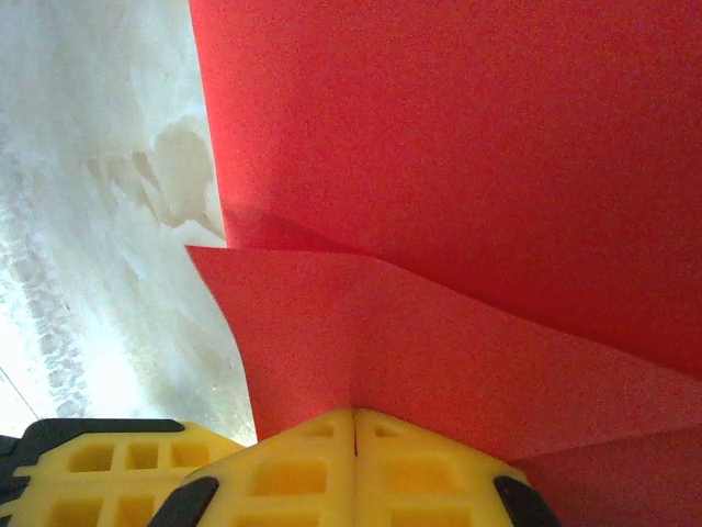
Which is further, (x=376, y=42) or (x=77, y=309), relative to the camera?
(x=77, y=309)

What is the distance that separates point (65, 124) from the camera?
149 mm

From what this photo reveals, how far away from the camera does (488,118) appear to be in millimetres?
56

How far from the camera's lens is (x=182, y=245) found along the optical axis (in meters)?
0.120

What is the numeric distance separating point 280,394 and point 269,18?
82 mm

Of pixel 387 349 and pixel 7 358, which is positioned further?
pixel 7 358

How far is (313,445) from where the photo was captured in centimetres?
7.3

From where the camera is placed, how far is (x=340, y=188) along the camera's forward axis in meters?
0.076

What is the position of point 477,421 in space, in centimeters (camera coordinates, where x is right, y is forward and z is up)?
(2.1, 7.1, -2.5)

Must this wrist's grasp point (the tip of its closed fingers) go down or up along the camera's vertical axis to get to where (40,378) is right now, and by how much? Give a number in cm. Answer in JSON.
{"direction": "down", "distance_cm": 5.6}

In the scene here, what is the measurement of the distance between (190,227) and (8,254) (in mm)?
244

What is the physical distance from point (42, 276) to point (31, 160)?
0.263ft

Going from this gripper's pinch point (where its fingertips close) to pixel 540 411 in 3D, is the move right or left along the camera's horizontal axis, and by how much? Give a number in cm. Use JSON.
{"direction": "right", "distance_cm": 2.7}

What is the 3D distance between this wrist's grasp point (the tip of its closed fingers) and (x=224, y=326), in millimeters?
48

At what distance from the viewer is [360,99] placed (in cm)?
6.7

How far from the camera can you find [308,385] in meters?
0.098

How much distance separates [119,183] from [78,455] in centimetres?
7.9

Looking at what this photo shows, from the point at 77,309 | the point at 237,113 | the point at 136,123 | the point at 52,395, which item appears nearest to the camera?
the point at 237,113

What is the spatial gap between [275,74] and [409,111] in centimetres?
2.9

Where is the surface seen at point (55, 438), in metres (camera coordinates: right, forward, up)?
(-0.078, 0.112, -0.045)

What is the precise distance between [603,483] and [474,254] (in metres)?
0.037

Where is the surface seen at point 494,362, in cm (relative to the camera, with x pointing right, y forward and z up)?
(2.2, 6.5, -1.4)

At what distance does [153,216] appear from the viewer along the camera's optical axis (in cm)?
12.7

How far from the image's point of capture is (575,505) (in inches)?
2.56

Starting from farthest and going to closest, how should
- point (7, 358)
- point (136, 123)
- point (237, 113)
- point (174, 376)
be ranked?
point (7, 358)
point (174, 376)
point (136, 123)
point (237, 113)

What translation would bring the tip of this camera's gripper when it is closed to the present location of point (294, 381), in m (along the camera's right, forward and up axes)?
(-0.014, 0.008, 0.009)
